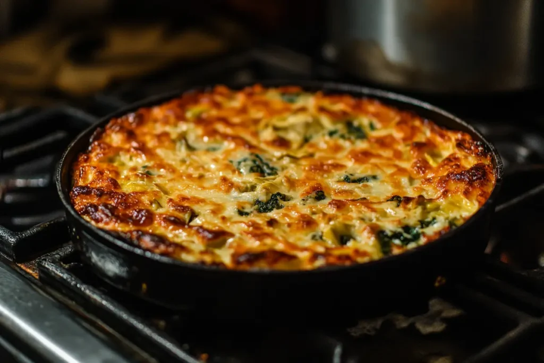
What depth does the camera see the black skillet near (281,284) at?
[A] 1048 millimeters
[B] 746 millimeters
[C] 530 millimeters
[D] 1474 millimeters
C
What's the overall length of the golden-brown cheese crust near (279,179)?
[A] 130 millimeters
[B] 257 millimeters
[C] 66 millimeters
B
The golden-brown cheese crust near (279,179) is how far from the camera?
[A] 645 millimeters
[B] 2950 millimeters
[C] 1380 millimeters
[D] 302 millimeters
A
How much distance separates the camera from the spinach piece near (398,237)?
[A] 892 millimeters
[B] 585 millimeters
B
